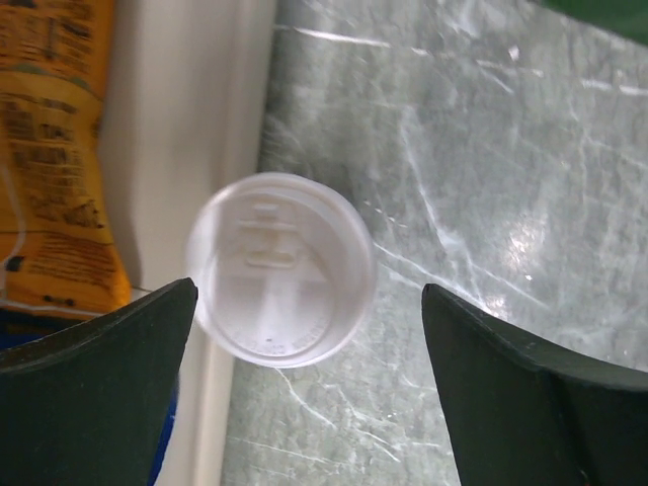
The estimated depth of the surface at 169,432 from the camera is 29.5 centimeters.
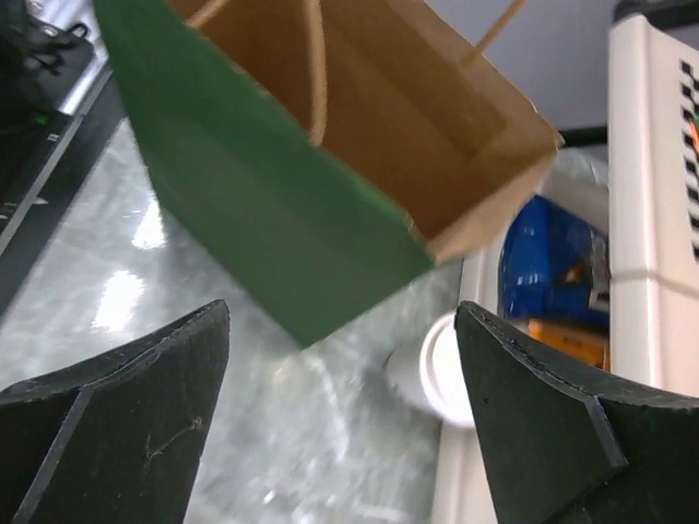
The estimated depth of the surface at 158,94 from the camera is 22.9 centimeters.
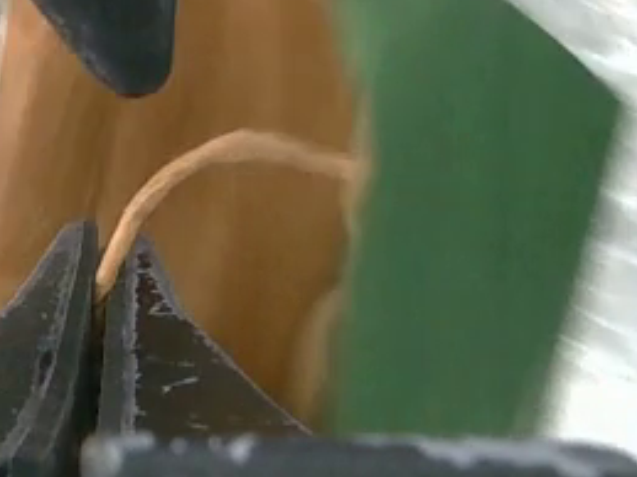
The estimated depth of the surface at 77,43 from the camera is 14.1 centimeters.
